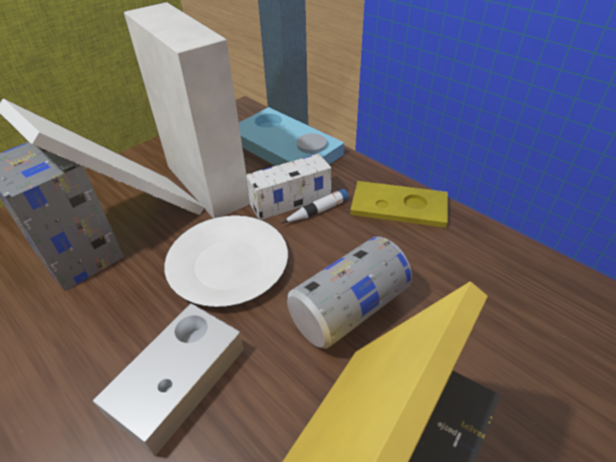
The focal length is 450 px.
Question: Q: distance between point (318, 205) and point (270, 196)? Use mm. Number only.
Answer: 64

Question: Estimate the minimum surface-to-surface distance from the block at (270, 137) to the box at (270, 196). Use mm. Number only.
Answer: 15

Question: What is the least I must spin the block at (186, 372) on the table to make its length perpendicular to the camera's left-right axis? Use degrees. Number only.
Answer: 34

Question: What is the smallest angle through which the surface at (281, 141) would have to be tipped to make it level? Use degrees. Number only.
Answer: 0

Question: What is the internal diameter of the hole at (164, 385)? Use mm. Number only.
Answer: 13

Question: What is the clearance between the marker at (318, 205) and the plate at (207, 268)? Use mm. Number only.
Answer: 19

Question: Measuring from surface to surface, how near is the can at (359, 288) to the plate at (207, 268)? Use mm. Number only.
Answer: 38

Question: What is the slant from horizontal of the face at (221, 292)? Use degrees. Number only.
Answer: 23

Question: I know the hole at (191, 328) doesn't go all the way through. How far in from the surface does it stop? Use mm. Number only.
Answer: 24

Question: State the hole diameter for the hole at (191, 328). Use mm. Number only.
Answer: 32

